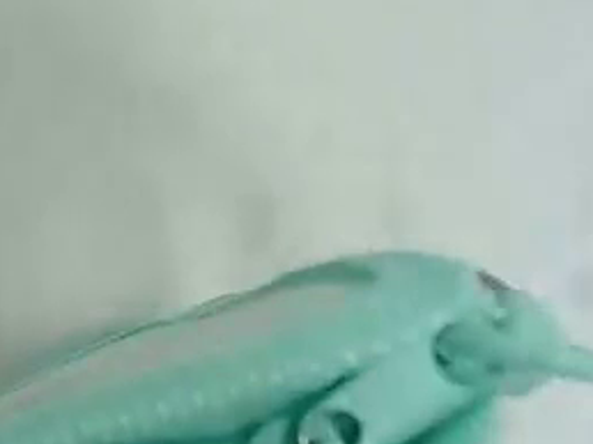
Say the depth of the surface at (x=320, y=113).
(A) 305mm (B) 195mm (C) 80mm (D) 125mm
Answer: A
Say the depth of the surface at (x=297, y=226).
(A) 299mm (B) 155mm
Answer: A
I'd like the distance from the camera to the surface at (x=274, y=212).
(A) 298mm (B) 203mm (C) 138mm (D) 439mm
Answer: A
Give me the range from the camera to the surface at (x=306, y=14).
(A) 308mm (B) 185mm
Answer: A
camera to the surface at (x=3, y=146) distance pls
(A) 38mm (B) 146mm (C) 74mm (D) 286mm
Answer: D
